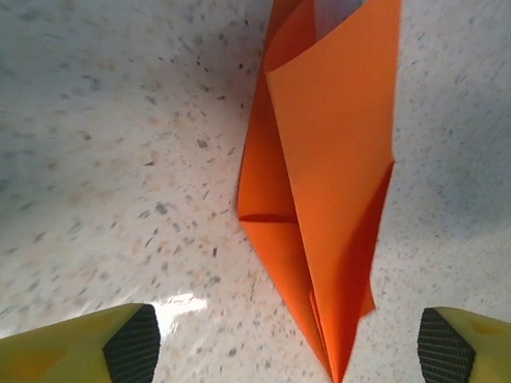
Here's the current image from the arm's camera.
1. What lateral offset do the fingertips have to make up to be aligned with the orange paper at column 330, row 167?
right by 0.014 meters
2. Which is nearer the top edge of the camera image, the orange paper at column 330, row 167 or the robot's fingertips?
the orange paper at column 330, row 167
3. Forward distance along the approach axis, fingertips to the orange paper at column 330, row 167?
roughly 0.063 meters
